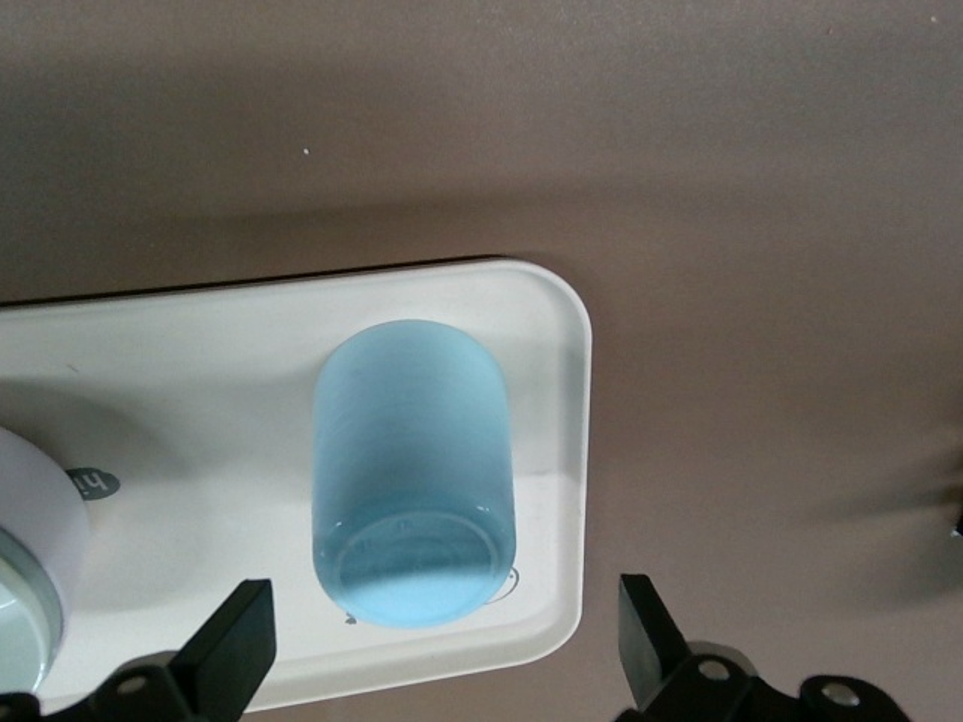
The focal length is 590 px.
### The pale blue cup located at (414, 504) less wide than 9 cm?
yes

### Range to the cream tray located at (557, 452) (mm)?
around 255 mm

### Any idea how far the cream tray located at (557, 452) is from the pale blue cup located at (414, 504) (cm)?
around 12.2 cm

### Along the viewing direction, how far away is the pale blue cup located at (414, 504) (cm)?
around 14.3 cm

